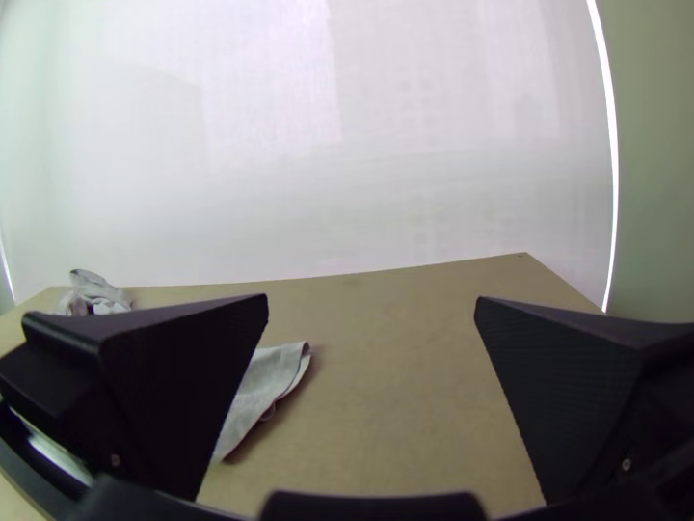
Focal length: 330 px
Prompt: the depth at the surface at 588,102 (m)?
Response: 0.480

Prompt: Please determine whether the surface at 166,457 is closer to the camera than the surface at 286,100.
Response: Yes.

Prompt: In terms of depth, which comes first from the camera: the surface at 571,59 or the surface at 317,479?
Response: surface at 317,479

Prompt: Determine whether the surface at 123,13 is positioned at a distance of less than 0.2 metres from the camera.
Response: No.

